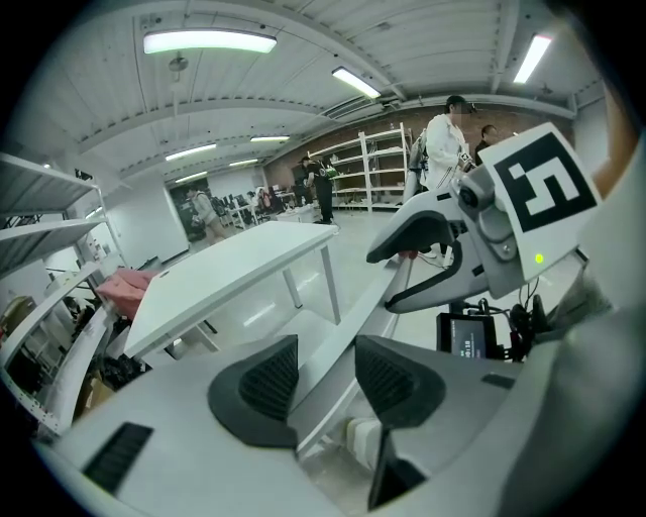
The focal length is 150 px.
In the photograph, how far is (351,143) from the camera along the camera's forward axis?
3.461 metres

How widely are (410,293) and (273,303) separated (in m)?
1.476

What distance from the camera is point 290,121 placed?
342.0cm

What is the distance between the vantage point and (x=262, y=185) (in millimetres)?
5694

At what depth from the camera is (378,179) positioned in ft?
12.462

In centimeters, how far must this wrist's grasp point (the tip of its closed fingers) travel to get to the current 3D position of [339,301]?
73.1

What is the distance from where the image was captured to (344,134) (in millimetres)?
3748

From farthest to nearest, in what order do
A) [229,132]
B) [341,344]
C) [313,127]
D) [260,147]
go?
[260,147] → [313,127] → [229,132] → [341,344]

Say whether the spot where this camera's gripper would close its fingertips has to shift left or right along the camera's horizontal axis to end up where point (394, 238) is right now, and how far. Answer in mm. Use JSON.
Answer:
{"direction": "right", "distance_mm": 65}

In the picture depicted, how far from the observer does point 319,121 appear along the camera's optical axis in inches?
142.23

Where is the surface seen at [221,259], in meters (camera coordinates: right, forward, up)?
(-0.420, 0.549, 0.002)

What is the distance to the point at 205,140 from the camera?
9.425 ft

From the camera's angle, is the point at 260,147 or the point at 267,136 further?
the point at 260,147

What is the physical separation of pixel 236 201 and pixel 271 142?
2564mm

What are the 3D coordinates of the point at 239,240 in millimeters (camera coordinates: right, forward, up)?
(-447, 734, 98)

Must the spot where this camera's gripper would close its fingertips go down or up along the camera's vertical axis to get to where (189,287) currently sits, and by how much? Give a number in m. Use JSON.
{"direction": "down", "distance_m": 0.036}

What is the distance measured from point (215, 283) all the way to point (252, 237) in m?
0.390

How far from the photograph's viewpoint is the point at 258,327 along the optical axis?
117.1cm

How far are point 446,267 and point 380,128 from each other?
3.849m

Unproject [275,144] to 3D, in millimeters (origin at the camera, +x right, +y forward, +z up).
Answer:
(-1920, 4876, 4402)

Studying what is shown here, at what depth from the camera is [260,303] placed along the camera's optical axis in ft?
4.749

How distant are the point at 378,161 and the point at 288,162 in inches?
148.29

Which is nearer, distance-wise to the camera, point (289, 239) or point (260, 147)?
point (289, 239)

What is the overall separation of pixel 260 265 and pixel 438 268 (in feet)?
5.591

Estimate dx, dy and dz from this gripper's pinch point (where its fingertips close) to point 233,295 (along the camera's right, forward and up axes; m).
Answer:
(-0.270, 0.283, -0.050)

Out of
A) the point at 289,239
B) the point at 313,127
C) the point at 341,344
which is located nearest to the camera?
the point at 341,344

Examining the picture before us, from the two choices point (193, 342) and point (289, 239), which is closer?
point (289, 239)
